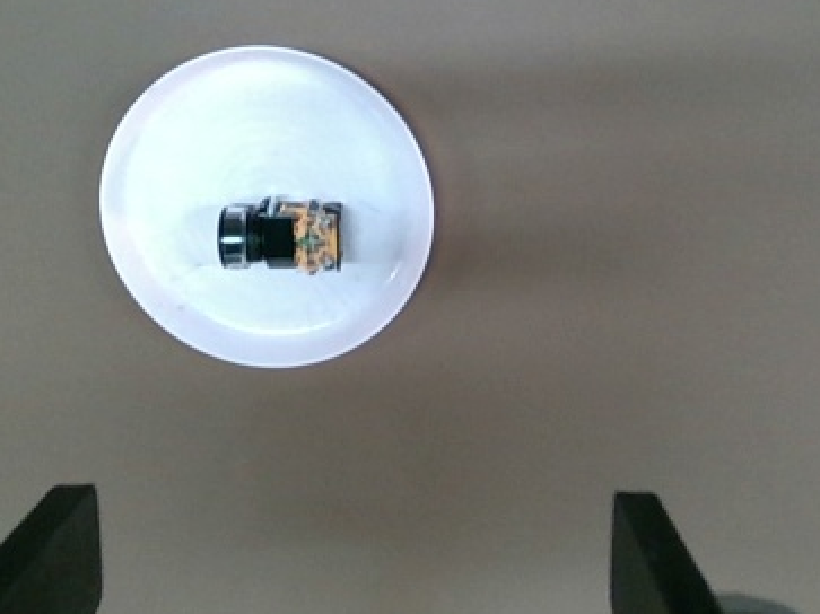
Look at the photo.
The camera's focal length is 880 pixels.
Hey, is the pale pink plate at pixel column 181, row 272 within 27 inches of your fingertips right now? True or false? -> true
